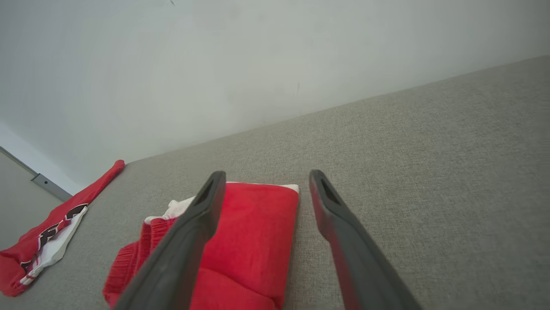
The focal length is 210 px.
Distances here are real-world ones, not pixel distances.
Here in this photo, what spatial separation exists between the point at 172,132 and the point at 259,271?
22.51 inches

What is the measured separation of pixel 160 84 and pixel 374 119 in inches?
19.59

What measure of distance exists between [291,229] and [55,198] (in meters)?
1.198

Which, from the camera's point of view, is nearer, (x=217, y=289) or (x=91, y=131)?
(x=217, y=289)

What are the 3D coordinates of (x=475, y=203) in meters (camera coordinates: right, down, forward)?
(0.144, 0.035, 0.145)

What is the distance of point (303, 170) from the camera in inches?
9.24

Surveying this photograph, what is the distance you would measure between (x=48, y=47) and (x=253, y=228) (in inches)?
28.89

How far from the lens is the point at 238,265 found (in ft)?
0.472

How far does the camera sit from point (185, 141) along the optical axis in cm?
62.8

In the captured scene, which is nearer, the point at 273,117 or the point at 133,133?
the point at 273,117

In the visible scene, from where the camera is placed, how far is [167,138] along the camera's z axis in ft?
2.083

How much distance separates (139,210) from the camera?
0.996 feet

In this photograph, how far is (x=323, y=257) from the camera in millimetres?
159

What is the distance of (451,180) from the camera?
0.537 feet

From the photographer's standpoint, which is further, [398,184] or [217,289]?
[398,184]

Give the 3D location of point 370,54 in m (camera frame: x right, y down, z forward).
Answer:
(0.181, -0.187, 0.393)

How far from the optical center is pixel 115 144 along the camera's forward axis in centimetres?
69.7

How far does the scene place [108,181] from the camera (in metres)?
0.457

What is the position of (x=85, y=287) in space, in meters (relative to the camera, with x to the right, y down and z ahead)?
(-0.225, 0.159, 0.236)

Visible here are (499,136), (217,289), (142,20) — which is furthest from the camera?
(142,20)

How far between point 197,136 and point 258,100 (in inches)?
8.94

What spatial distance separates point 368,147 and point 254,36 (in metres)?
0.320

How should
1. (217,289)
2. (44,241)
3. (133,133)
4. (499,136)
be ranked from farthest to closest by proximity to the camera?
1. (133,133)
2. (44,241)
3. (499,136)
4. (217,289)
